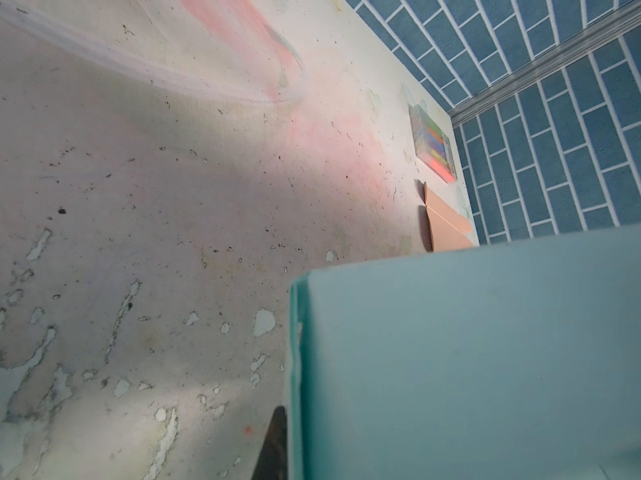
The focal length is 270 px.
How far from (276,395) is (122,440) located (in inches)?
3.83

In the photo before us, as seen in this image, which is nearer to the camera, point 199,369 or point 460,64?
point 199,369

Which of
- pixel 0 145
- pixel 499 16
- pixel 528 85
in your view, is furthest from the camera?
pixel 528 85

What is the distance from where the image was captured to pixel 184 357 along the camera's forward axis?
0.499 feet

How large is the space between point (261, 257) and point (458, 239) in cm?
47.9

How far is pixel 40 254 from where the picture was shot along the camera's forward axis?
0.119 meters

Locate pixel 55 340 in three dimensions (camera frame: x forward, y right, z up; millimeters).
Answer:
(114, -127, -44)

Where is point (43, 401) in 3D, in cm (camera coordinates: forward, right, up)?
(10.5, -12.5, -6.8)

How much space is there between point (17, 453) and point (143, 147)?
0.521ft

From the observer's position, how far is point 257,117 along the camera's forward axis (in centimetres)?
25.3

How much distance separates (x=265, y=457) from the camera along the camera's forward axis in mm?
65

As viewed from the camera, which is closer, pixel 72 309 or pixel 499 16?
pixel 72 309

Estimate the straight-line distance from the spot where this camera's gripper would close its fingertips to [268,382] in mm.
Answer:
110

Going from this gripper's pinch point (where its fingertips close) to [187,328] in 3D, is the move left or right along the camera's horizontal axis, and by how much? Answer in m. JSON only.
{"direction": "left", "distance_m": 0.074}

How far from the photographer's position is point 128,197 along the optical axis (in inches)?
6.09

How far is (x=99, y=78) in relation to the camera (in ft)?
0.531

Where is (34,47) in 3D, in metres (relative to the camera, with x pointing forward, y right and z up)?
(0.142, -0.157, 0.100)

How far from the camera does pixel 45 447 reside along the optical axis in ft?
0.331

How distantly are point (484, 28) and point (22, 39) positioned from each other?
0.730m

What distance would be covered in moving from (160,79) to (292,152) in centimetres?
12.3

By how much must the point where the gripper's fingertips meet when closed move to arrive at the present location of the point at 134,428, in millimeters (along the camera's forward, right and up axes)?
(36, -87, -34)

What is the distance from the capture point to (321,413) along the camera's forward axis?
0.076 m

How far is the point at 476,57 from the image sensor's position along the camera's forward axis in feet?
2.204

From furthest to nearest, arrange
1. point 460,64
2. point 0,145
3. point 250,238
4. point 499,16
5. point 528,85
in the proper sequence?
1. point 528,85
2. point 460,64
3. point 499,16
4. point 250,238
5. point 0,145

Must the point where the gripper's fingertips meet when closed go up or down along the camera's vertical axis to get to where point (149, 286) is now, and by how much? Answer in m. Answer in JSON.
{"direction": "up", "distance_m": 0.032}

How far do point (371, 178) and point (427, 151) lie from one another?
0.679 feet

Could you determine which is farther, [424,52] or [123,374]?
[424,52]
